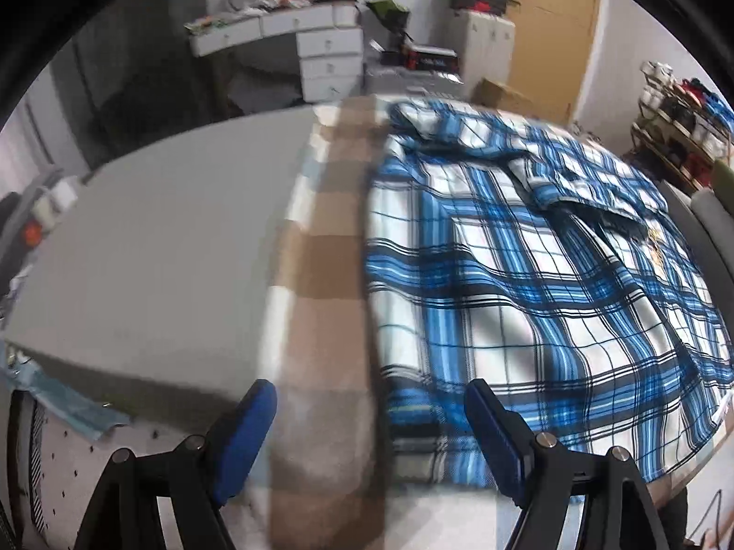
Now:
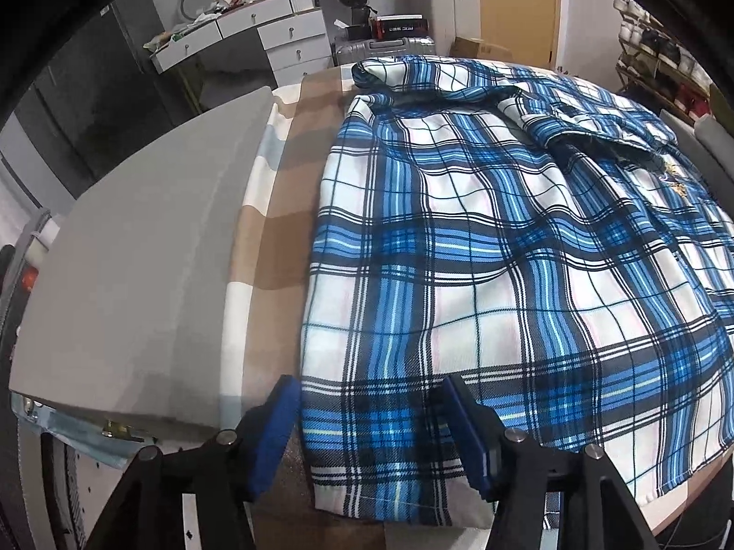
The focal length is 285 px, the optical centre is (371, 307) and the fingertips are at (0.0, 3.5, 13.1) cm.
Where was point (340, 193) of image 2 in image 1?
[390, 228]
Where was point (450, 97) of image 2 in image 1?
[470, 152]
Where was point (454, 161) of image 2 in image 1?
[465, 213]
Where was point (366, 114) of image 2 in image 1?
[400, 155]
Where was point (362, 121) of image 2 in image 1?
[399, 161]
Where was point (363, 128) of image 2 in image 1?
[401, 167]
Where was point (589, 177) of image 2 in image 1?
[581, 239]
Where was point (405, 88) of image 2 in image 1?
[433, 137]
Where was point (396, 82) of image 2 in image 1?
[426, 129]
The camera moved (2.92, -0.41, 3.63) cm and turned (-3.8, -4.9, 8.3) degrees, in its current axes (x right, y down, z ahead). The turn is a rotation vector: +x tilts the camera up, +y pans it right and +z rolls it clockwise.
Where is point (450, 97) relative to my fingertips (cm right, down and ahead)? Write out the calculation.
In image 1: (470, 152)
Lens distortion: too large to triangulate
Depth by eye ≈ 21.7 cm
Right of the camera ≈ 7.8 cm
Down from the camera ≈ -20.9 cm
From the fingertips = (right, down, depth) - fingertips = (7.8, -20.9, 21.7) - (0.0, 3.5, 13.1) = (7.8, -24.4, 8.6) cm
Between the fingers? no
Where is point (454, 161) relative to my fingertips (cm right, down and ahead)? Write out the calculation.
In image 1: (465, 213)
Lens distortion: noticeable, but triangulation still works here
Corrected for the turn = (465, 213) rotated by (3.8, 4.9, -8.3) degrees = (479, 173)
Disparity in x = 479 - 454 = 25 px
Pixels from centre = 479 - 371 = 108 px
Depth = (focal length · move right - pixels from centre · move ahead) / disparity = (285 · 2.92 - 108 · 3.63) / 25 = (832.2 - 392.04) / 25 = 440.16 / 25 = 17.6 cm
Right of the camera ≈ 5.8 cm
Down from the camera ≈ -10.4 cm
From the fingertips = (right, down, depth) - fingertips = (5.8, -10.4, 17.6) - (0.0, 3.5, 13.1) = (5.8, -13.9, 4.5) cm
Between the fingers? no
